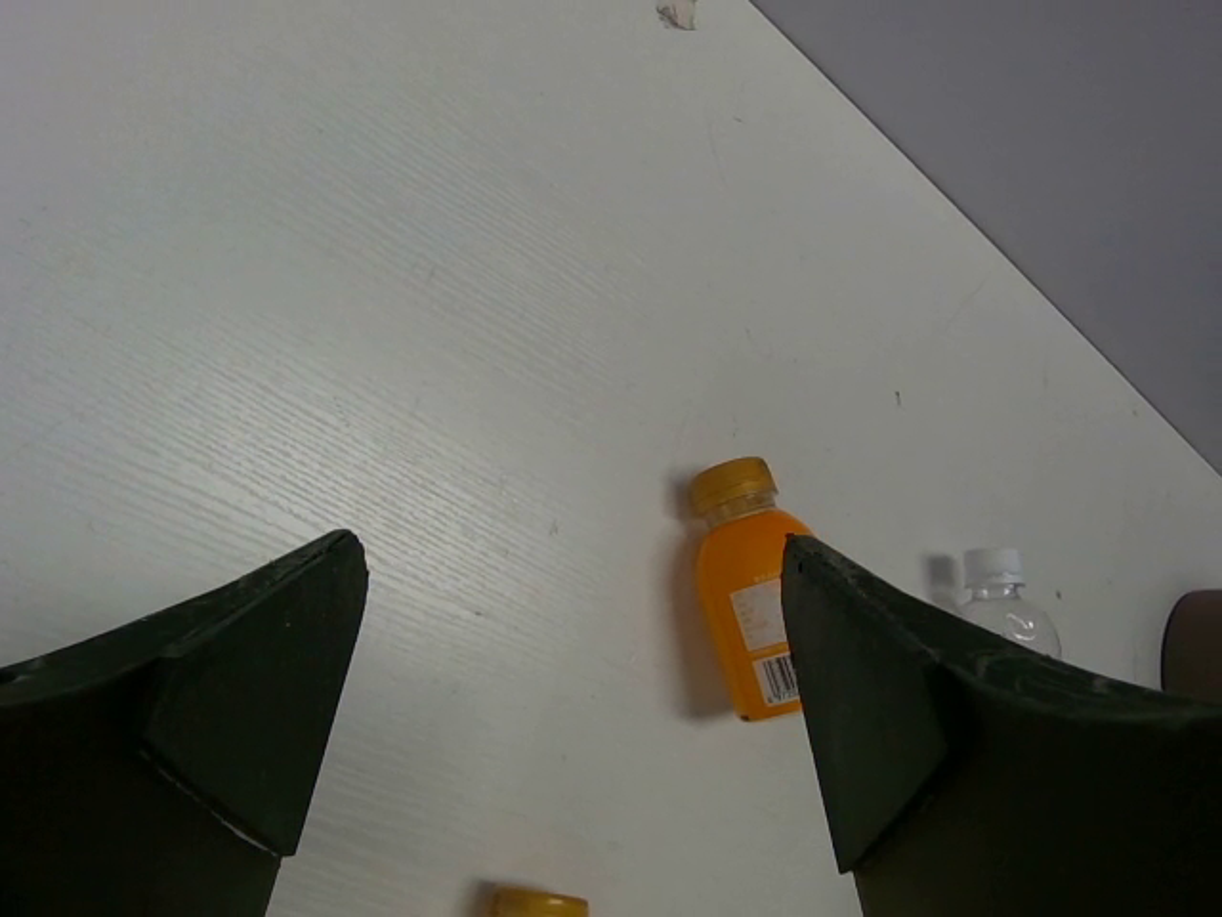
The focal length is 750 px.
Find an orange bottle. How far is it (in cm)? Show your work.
Position in the image: (736, 491)
Opposite edges: (745, 459), (766, 716)
Span in the image = √((766 - 745)² + (716 - 459)²) = 258 px
Actual span ≈ 11.7 cm
Depth = focal length · actual span / span in the image = 750 · 11.7 / 258 = 34.0 cm
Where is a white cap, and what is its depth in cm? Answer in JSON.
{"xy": [986, 564], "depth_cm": 46.1}
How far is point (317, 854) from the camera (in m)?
0.277
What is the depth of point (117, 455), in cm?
26.3
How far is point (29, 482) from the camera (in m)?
0.250
